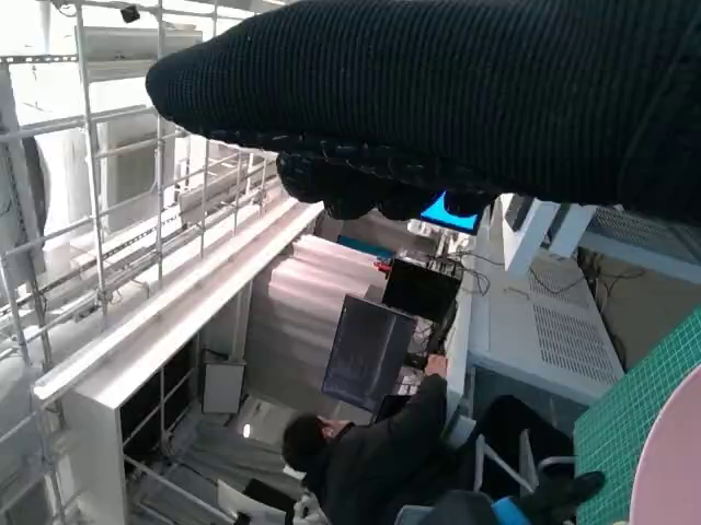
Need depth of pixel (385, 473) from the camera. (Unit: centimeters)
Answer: 118.7 centimeters from the camera.
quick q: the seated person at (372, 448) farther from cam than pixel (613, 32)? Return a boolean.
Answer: true
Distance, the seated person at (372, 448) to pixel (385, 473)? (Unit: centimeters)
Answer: My estimate is 7.1 centimeters.
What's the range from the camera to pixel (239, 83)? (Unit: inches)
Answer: About 2.9 inches from the camera.
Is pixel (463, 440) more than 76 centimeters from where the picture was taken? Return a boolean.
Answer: true
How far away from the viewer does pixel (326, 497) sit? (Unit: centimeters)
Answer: About 122.3 centimeters.
